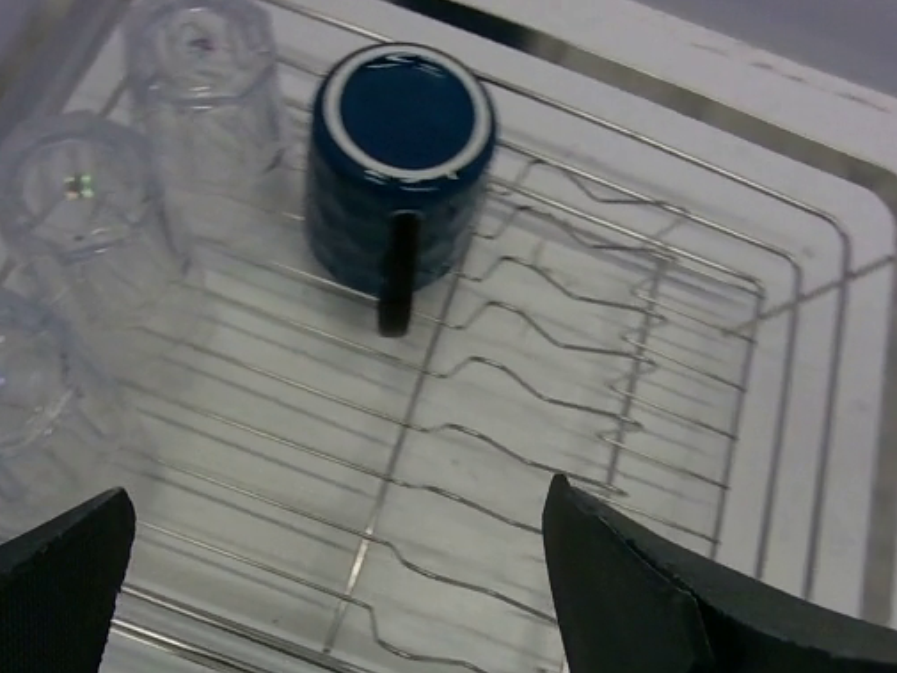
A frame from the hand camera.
Relative to the gripper, is the dark blue handled mug positioned on the left or the right in this image?
Answer:
right
Which direction on screen, down or up, brings the rack at <338, 482> to the dark blue handled mug?
Answer:
up
